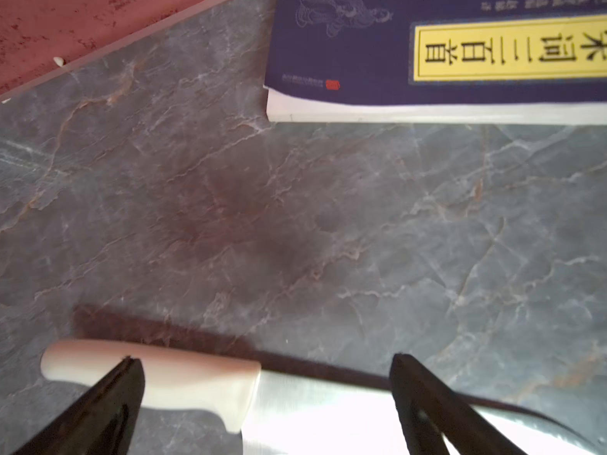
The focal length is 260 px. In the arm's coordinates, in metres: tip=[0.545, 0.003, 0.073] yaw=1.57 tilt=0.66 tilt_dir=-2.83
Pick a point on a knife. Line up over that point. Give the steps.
Knife: pixel (297, 415)
Where the gripper would land: (290, 329)
Offset right in the picture ≈ 0.004 m
Offset up in the picture ≈ -0.039 m
Picture right, in the arm's axes = (cos(yaw), sin(yaw)) = (cos(1.57), sin(1.57)) = (0.001, 1.000)
Picture up, in the arm's axes = (-sin(yaw), cos(yaw)) = (-1.000, 0.001)
Move = offset right × picture right + offset up × picture up = 0.004 × (0.001, 1.000) + (-0.039) × (-1.000, 0.001) = (0.039, 0.004) m
Goal = tip + move = (0.545, 0.003) + (0.039, 0.004) = (0.584, 0.007) m
Distance to move = √(0.039² + 0.004²) = 0.039 m
Lined up to begin with (within 0.02 m)? 0.039 ≥ 0.02, so no
